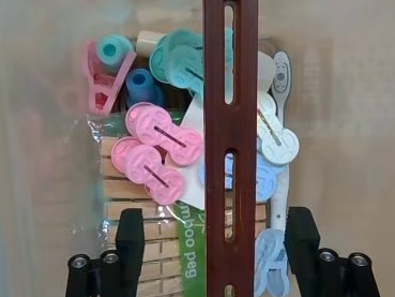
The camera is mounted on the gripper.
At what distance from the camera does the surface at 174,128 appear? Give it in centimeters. 26.7 cm
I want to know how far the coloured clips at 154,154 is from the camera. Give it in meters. 0.266 m
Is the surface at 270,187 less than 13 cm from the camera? No
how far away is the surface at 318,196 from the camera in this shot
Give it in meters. 0.326 m
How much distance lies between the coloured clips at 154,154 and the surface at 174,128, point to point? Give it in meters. 0.021 m
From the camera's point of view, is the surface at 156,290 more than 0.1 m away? Yes
